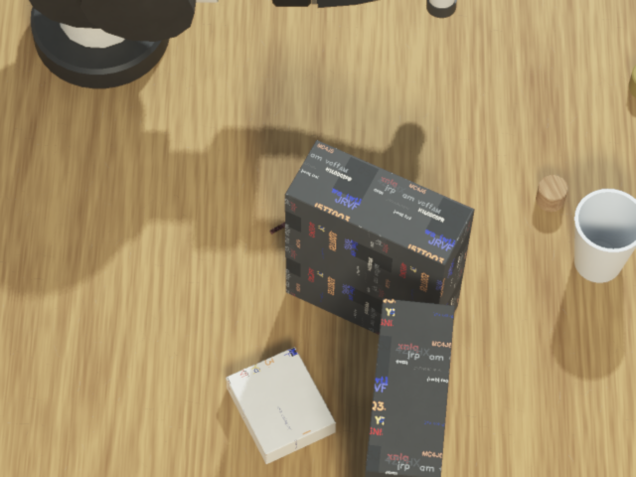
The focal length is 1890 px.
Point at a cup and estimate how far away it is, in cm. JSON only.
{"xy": [605, 231], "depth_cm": 184.1}
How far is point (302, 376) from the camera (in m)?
1.761
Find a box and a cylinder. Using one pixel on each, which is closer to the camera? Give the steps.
Box: pixel (370, 238), depth: about 165.1 cm
Cylinder: pixel (552, 193), depth: about 185.6 cm
Compare the depths: 165.1 < 185.6
Answer: box
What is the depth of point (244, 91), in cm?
193.6
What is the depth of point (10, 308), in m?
1.819
